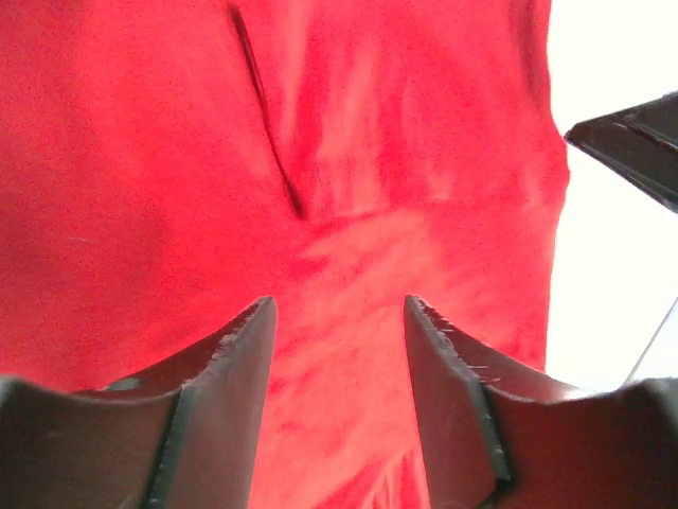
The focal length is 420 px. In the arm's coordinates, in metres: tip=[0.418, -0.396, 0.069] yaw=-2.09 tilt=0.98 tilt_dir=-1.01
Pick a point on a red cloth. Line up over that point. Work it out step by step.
Red cloth: pixel (149, 222)
Going straight down, the gripper lands at: (272, 290)
Error right in the image ≈ -0.052 m
Error up in the image ≈ 0.031 m
Image right, in the arm's axes = (cos(yaw), sin(yaw)) = (cos(-2.09), sin(-2.09)) = (-0.496, -0.868)
Image up, in the arm's axes = (-sin(yaw), cos(yaw)) = (0.868, -0.496)
Move = error right × image right + error up × image up = -0.052 × (-0.496, -0.868) + 0.031 × (0.868, -0.496) = (0.053, 0.030) m
Goal = tip + move = (0.418, -0.396) + (0.053, 0.030) = (0.471, -0.366) m
Length of the move = √(0.053² + 0.030²) = 0.061 m
Lined up to begin with (within 0.02 m)? 0.061 ≥ 0.02, so no
